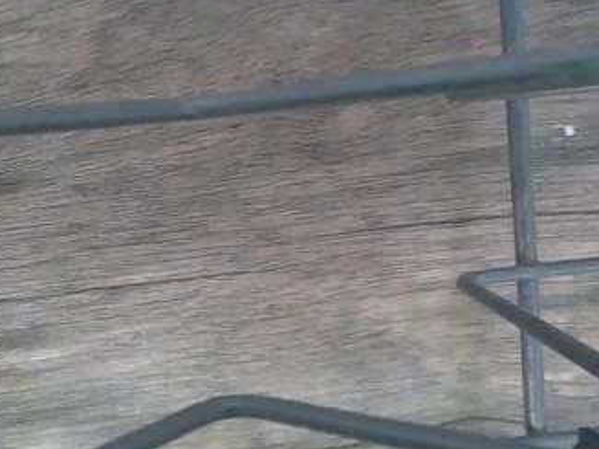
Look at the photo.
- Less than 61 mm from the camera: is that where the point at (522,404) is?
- no
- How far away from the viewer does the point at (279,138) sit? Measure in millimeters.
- 139 mm
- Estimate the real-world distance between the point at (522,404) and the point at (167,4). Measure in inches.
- 4.2 in
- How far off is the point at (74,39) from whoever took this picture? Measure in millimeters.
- 132 mm
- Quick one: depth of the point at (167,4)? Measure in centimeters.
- 13.3 cm
